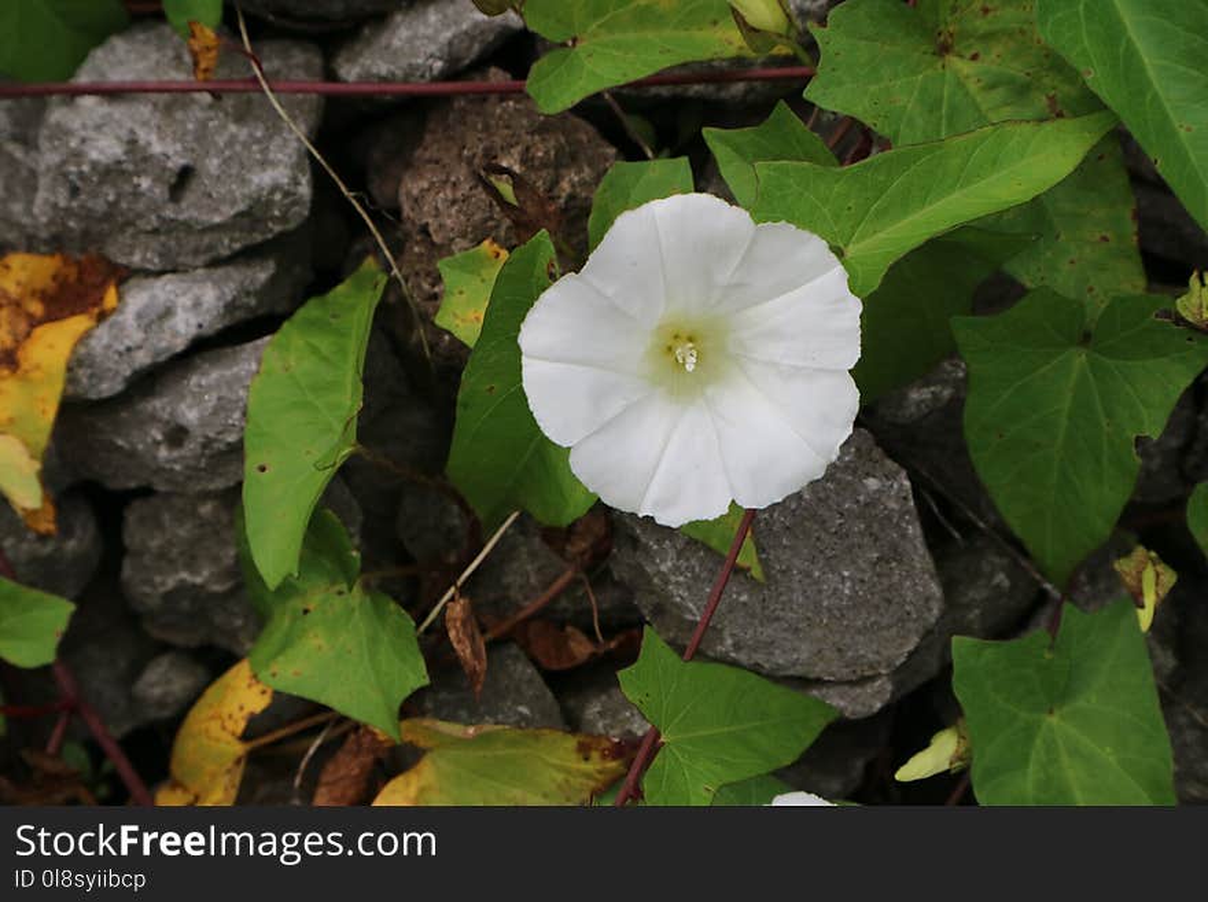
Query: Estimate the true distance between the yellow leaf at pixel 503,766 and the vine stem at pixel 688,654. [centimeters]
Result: 4.8 centimeters
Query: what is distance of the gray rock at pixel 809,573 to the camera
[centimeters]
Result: 37.9 centimeters
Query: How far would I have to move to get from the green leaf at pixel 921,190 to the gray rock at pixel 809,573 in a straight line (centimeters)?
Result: 8.9 centimeters
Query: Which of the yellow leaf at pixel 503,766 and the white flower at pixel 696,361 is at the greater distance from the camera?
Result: the yellow leaf
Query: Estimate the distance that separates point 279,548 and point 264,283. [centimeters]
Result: 5.9 centimeters
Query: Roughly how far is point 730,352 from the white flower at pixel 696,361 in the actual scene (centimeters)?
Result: 0.6 centimeters
